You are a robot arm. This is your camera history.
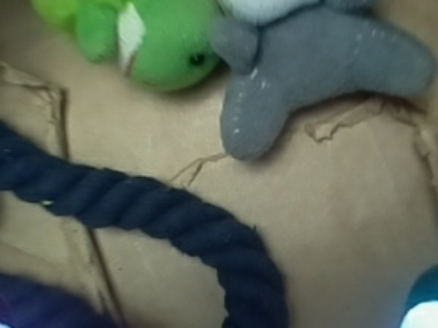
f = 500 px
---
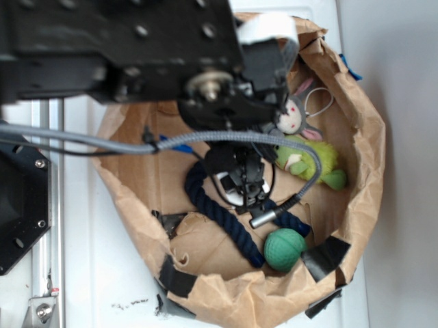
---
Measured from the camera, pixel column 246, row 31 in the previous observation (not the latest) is 12.7 centimetres away.
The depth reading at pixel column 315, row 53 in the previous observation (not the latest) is 13.3 centimetres.
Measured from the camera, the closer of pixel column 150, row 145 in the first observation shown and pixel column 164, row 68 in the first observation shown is pixel column 164, row 68 in the first observation shown.
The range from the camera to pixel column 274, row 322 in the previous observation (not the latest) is 14.2 centimetres.
